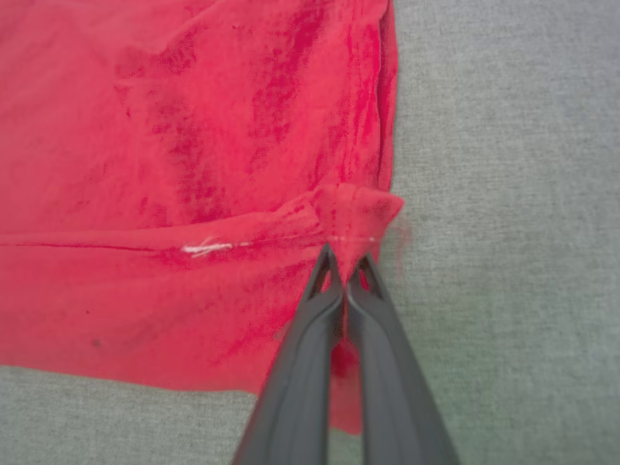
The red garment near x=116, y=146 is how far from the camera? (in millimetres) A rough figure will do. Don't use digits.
one hundred seventy millimetres
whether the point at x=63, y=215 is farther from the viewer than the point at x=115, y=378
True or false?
true
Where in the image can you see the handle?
not in frame
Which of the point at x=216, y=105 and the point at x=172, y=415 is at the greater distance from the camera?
the point at x=216, y=105
